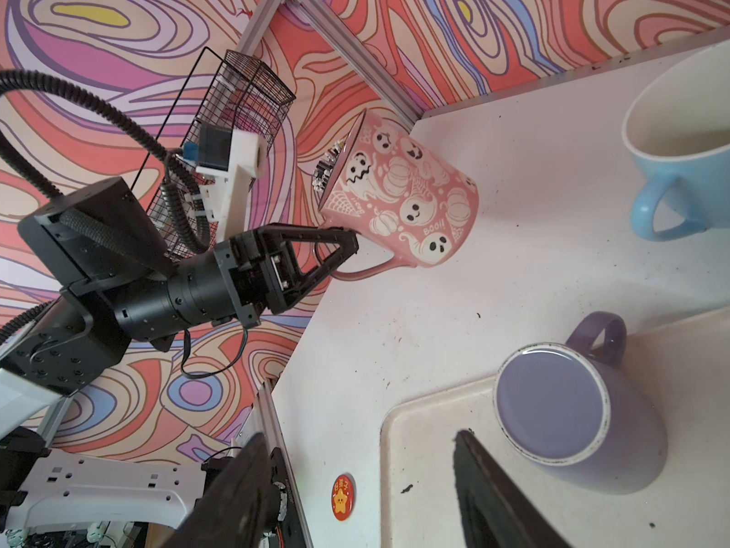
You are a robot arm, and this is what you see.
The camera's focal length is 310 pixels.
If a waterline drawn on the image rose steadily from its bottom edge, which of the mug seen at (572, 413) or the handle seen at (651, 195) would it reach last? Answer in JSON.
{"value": "the handle"}
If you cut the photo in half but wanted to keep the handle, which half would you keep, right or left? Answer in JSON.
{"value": "right"}
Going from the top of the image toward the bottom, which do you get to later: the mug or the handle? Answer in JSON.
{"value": "the mug"}
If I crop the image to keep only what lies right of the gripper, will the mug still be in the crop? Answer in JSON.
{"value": "yes"}
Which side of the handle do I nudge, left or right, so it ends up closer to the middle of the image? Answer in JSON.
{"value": "right"}
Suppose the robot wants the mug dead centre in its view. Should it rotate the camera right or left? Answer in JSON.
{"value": "right"}
